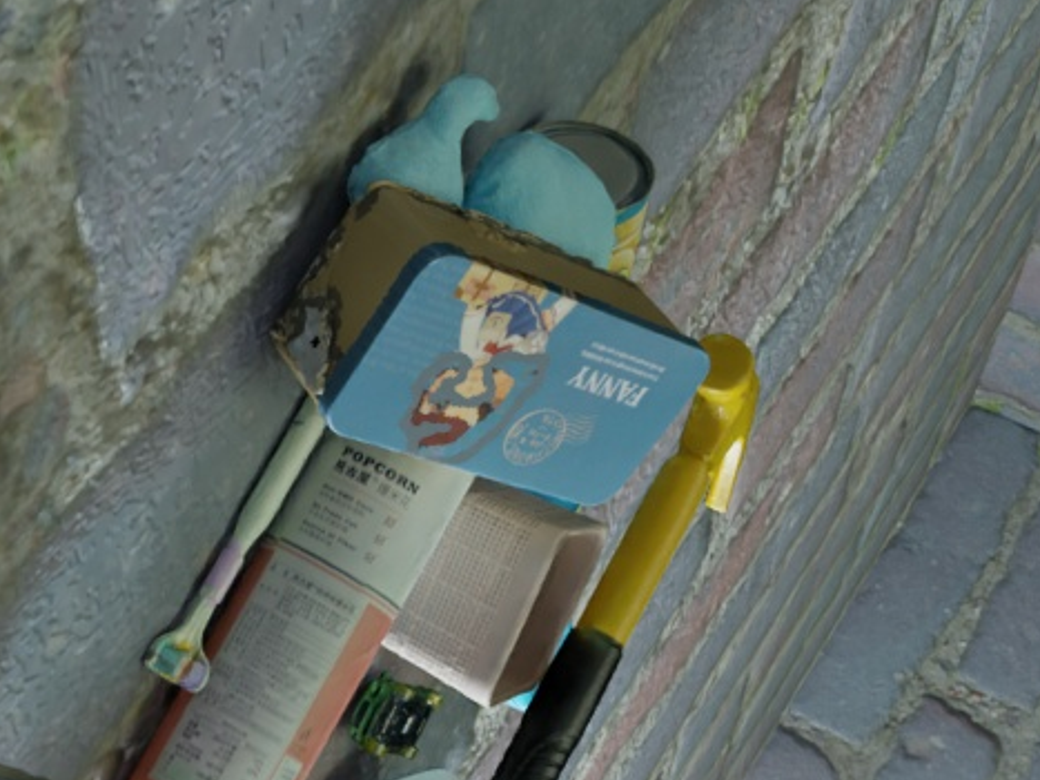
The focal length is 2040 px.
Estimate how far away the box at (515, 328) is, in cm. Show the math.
Edges: (302, 280), (668, 430)
Physical span: about 15.9 cm
Apparent span = sqrt((668 - 302)^2 + (430 - 280)^2) = 396 px
Depth = focal length * physical span / apparent span = 2040 * 15.9 / 396 = 81.9 cm
